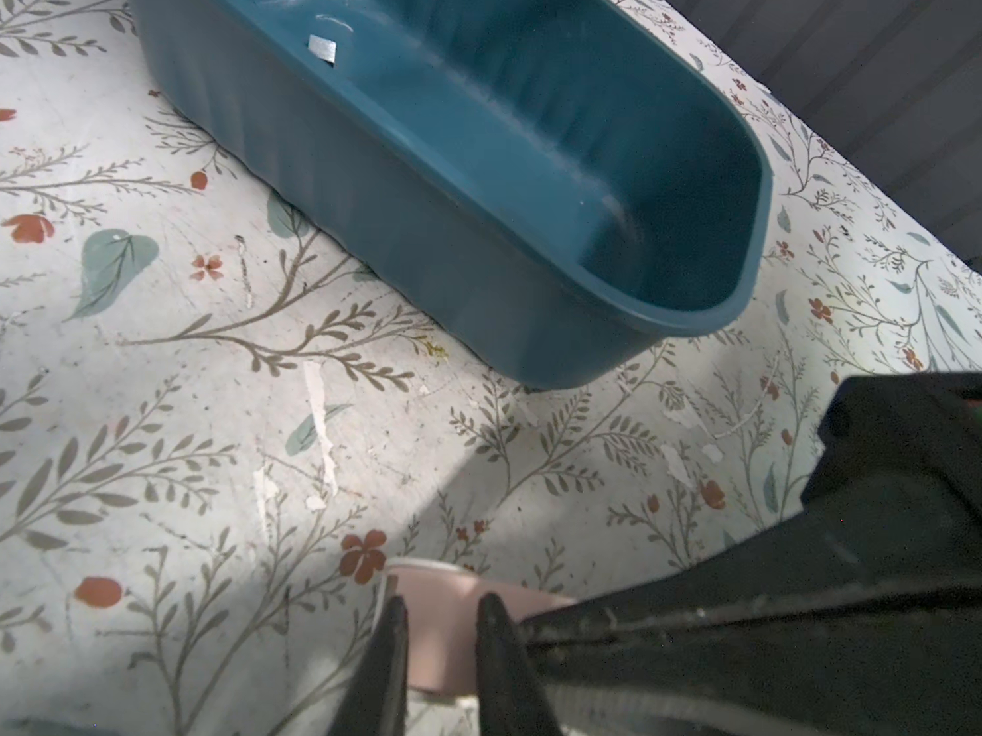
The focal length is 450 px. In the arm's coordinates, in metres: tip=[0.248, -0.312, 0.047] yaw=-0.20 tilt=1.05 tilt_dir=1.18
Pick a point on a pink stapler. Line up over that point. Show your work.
Pink stapler: at (440, 646)
Spot straight below the gripper: (433, 625)
Gap right in the image ≈ 0.001 m
Gap up in the image ≈ -0.004 m
Image right, in the arm's axes = (cos(yaw), sin(yaw)) = (cos(-0.20), sin(-0.20)) = (0.980, -0.199)
Image up, in the arm's axes = (-sin(yaw), cos(yaw)) = (0.199, 0.980)
Move = gap right · image right + gap up · image up = 0.001 · (0.980, -0.199) + (-0.004) · (0.199, 0.980) = (0.000, -0.004) m
New position = tip + move = (0.248, -0.312) + (0.000, -0.004) = (0.248, -0.316) m
Distance to move = √(0.000² + (-0.004)²) = 0.004 m
Lined up to begin with (within 0.02 m)? 0.004 < 0.02, so yes
